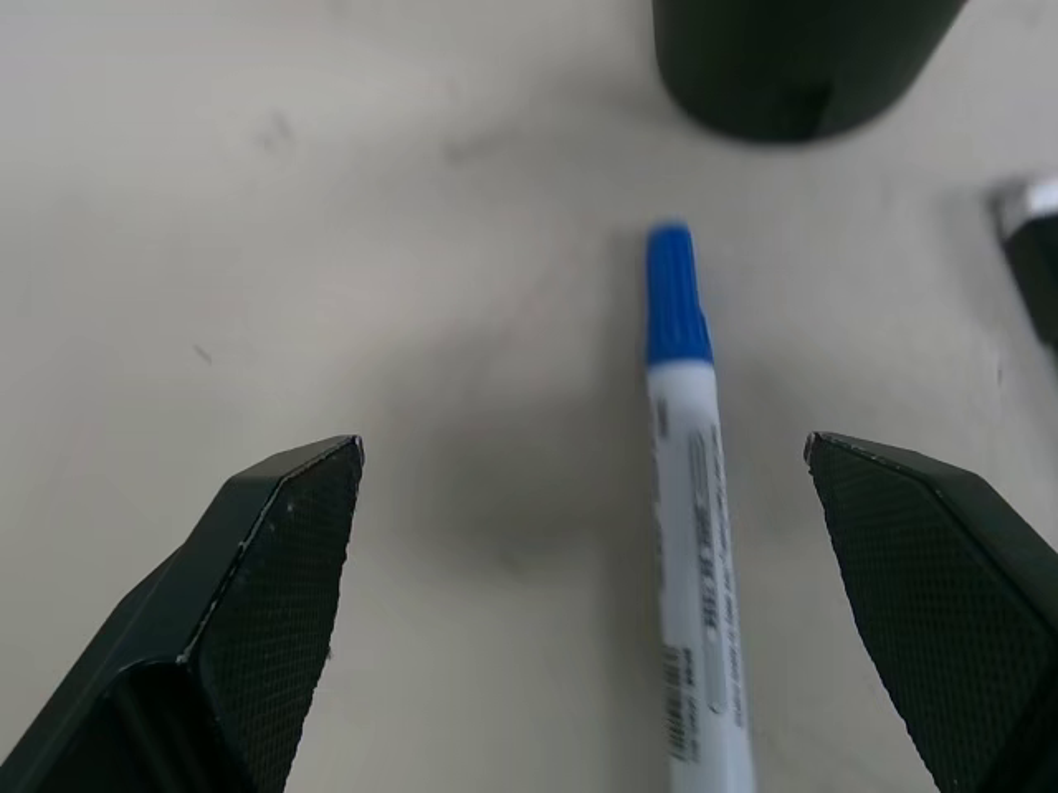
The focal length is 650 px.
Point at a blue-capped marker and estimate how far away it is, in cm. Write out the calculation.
Pixel: (711, 755)
Opposite edges: (655, 511), (726, 507)
Span in the image = sqrt((726 - 655)**2 + (511 - 507)**2) = 71 px
True span ~ 1.3 cm
Depth = focal length * true span / span in the image = 650 * 1.3 / 71 = 11.9 cm
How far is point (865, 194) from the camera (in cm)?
14.3
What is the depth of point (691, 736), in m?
0.111
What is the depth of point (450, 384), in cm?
14.6
